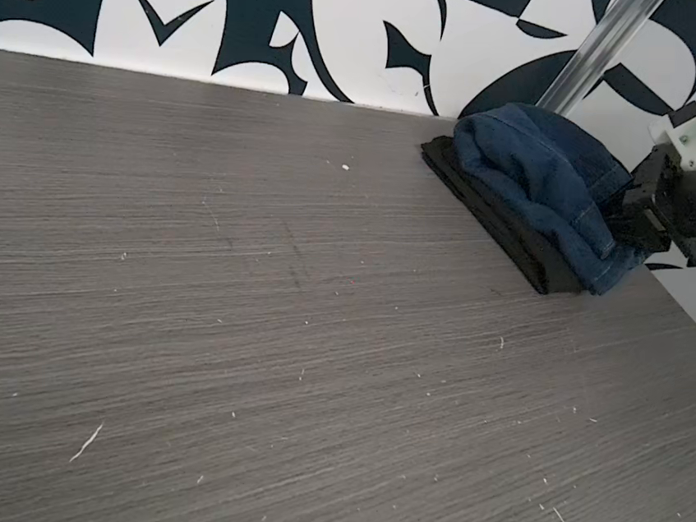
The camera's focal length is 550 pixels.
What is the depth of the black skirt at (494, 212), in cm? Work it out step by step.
Actual size: about 21.2 cm
Edges: (430, 140), (566, 293)
Size in pixels = sqrt((566 - 430)^2 + (293 - 140)^2) = 205 px
Depth = focal length * actual size / size in pixels = 550 * 21.2 / 205 = 56.9 cm
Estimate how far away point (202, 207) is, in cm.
43.3
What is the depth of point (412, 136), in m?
0.65
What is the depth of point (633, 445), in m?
0.45
